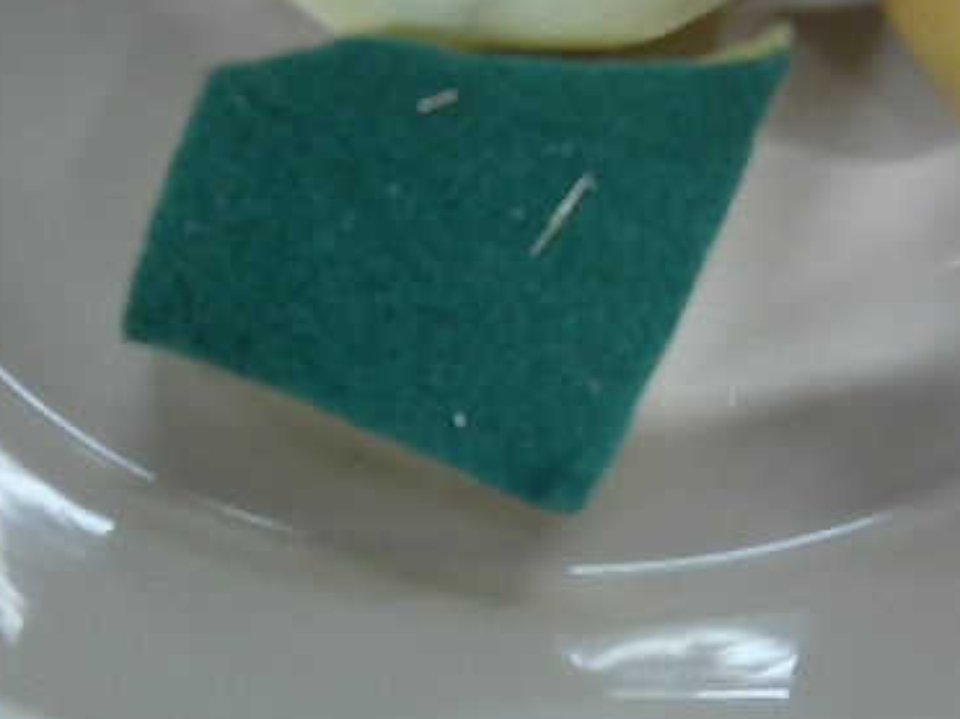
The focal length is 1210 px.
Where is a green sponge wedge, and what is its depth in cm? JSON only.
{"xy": [438, 244], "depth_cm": 15.5}
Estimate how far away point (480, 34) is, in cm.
15.2
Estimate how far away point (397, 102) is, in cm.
15.2
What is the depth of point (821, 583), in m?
0.172
